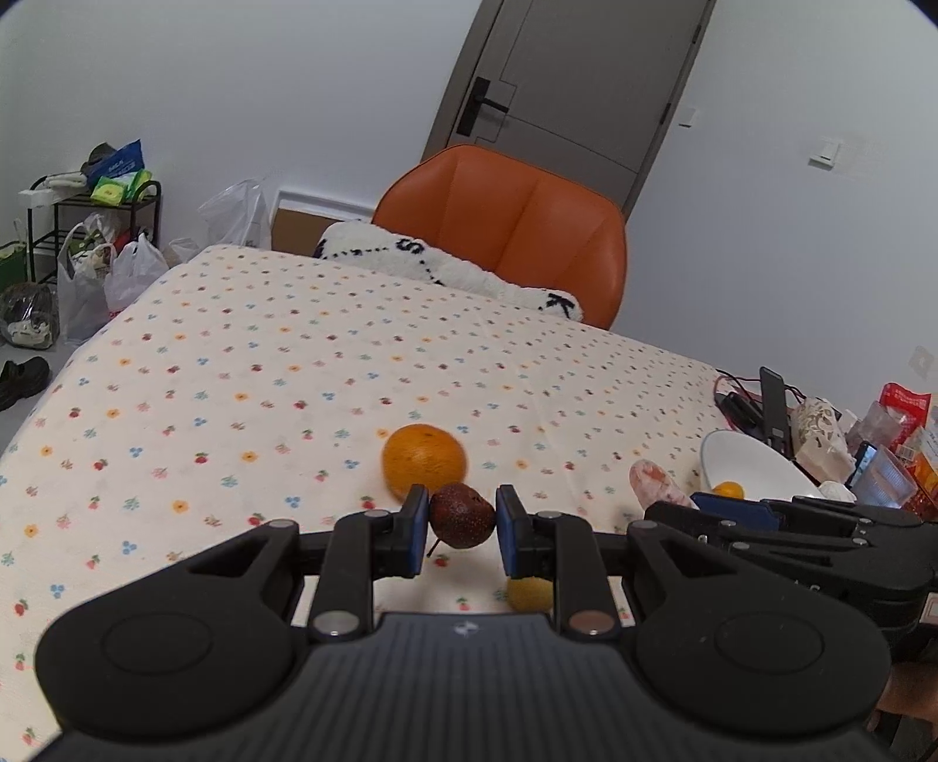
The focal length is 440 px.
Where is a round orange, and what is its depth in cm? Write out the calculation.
Location: (421, 453)
Edges: (382, 469), (462, 448)
Size in pixels = sqrt((462 - 382)^2 + (469 - 448)^2) = 83 px
True size ≈ 4.0 cm
Depth = focal length * true size / size in pixels = 440 * 4.0 / 83 = 21.2 cm
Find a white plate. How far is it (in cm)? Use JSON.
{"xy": [731, 456], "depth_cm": 32.9}
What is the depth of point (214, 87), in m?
1.115
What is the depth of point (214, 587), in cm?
6.1
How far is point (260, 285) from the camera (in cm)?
35.2
